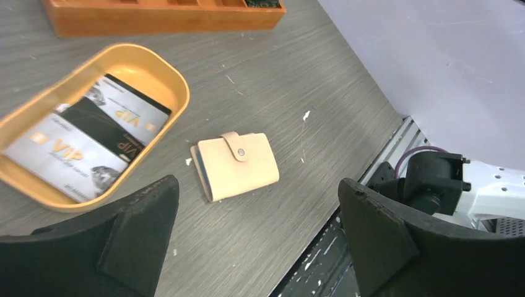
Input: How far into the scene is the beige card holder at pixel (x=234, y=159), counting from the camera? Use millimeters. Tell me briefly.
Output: 341 mm.
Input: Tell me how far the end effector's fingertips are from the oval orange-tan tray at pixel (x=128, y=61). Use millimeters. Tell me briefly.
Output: Looks like 262 mm.
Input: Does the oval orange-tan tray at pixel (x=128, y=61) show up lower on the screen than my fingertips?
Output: No.
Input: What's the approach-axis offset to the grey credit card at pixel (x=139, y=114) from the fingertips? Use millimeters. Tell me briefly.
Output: About 149 mm along the axis.
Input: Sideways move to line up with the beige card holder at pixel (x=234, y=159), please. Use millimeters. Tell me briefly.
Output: From here, 33 mm left.
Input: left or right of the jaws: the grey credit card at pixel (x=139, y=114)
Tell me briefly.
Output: Left!
